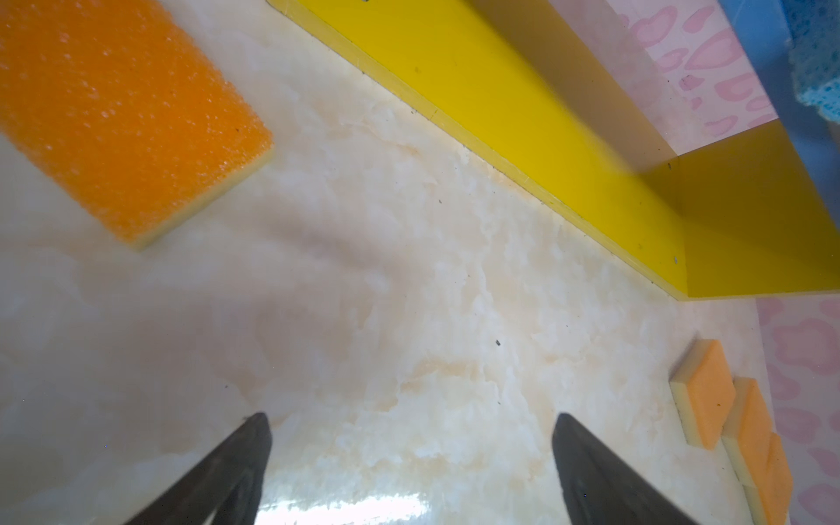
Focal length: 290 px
Q1. Should the end effector go left or right so it's aligned with the orange sponge at (124,113)? Tell me briefly.
A1. I'd say left.

Q2. In the wrist cam view, is the orange sponge at (124,113) up or down from where the gripper points, and by how much? Tell me briefly.
A2. That's 3.3 in up, gripper frame.

Q3. With 4 in more along my pointing direction, would I still be short of the orange sponge at (124,113)?
A3. no

